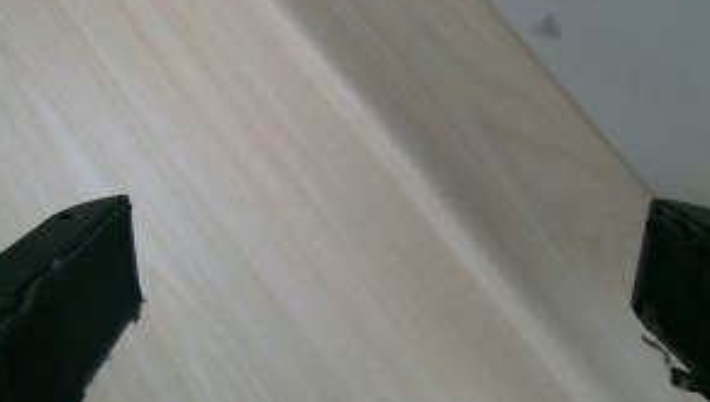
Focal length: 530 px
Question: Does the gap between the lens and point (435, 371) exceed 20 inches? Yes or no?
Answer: No

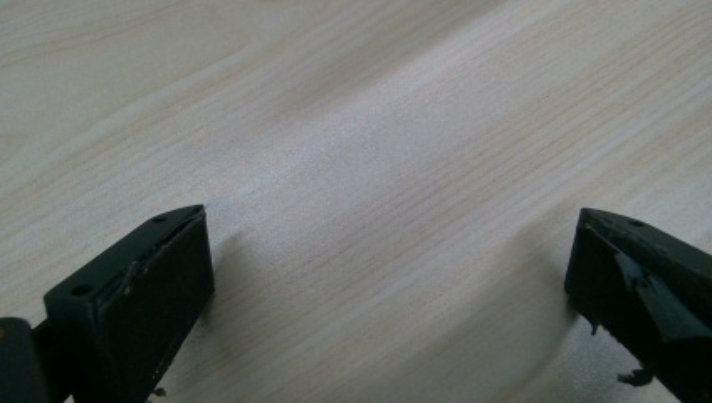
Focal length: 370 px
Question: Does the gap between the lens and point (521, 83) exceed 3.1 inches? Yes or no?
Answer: Yes

